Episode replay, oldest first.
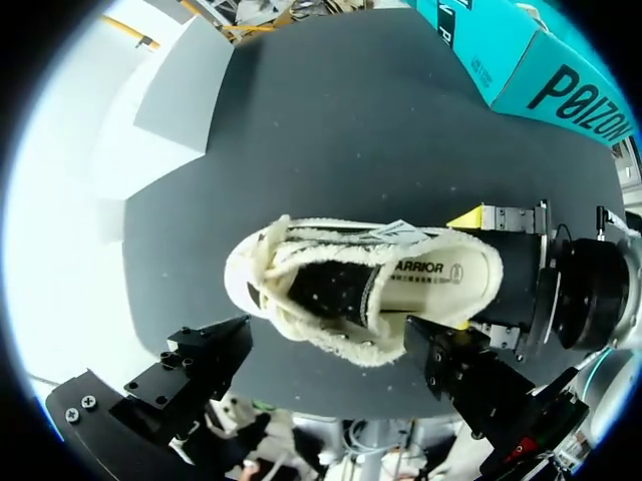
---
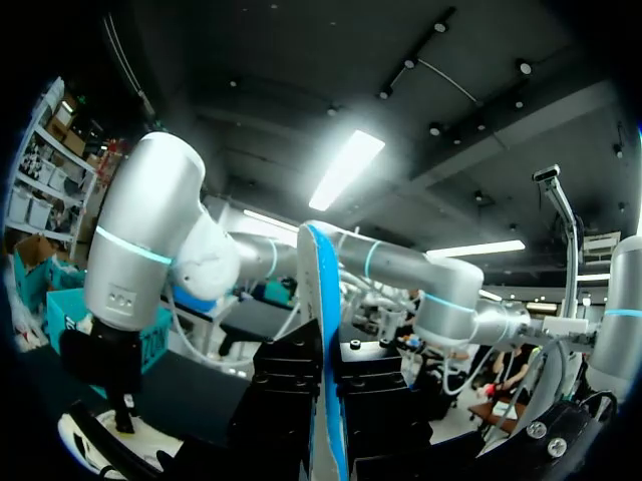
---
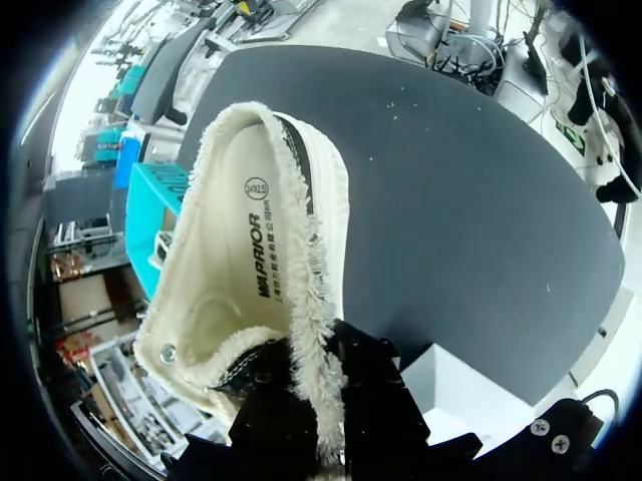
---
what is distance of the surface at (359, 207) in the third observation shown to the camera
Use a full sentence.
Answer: Measured from the camera, the surface at (359, 207) in the third observation shown is 12.1 inches away.
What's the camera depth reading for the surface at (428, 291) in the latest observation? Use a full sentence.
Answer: The estimated depth of the surface at (428, 291) in the latest observation from the camera is 11.1 inches.
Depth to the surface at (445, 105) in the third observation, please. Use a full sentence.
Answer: From the lens, the surface at (445, 105) in the third observation is about 9.0 inches away.
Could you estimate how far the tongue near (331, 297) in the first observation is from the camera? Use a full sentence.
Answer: Measured from the camera, the tongue near (331, 297) in the first observation is 5.7 inches away.
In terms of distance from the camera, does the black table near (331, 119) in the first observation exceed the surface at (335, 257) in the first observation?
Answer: yes
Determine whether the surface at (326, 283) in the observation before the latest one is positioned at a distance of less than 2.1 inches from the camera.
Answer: no
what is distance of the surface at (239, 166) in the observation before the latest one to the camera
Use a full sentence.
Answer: The range from the camera to the surface at (239, 166) in the observation before the latest one is 143.7 inches.
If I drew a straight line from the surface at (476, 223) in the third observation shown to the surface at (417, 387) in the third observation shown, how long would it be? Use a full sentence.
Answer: Between the surface at (476, 223) in the third observation shown and the surface at (417, 387) in the third observation shown, the distance is 9.6 inches.
